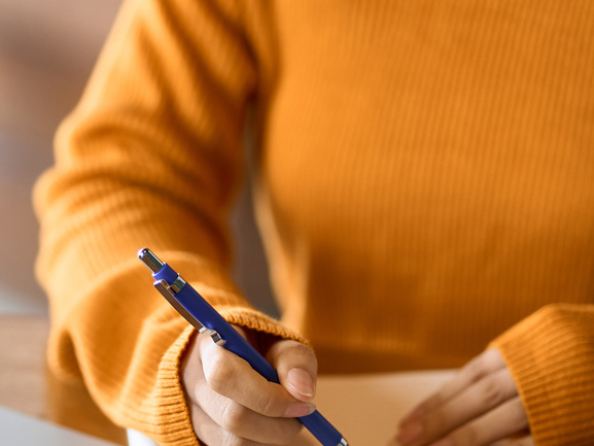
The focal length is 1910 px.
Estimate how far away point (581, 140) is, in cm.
113.8
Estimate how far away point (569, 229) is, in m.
1.15
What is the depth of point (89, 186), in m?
1.13
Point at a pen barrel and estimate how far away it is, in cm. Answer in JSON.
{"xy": [251, 358], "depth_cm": 87.6}
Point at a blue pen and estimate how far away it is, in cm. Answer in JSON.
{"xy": [237, 346], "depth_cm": 87.6}
